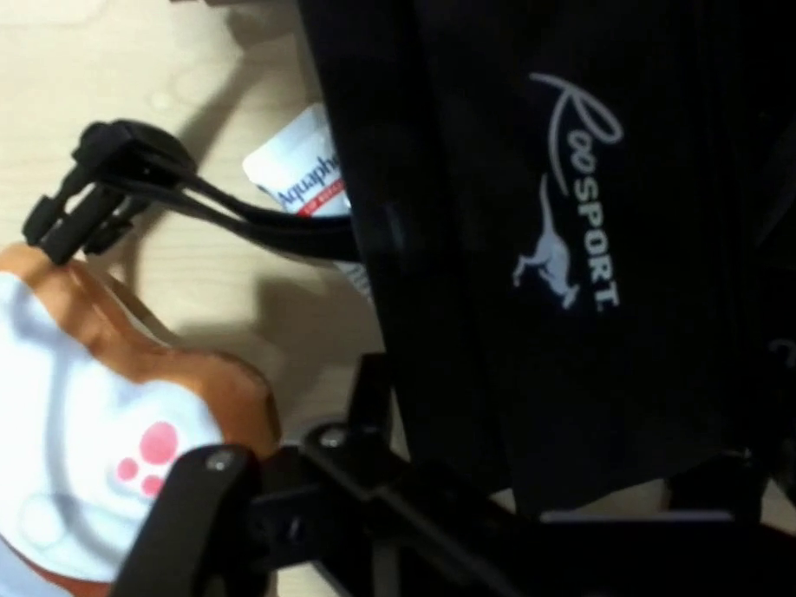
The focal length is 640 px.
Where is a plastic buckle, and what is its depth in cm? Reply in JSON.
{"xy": [129, 150], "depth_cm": 15.7}
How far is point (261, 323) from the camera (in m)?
0.203
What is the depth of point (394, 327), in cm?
14.2
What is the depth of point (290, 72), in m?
0.176
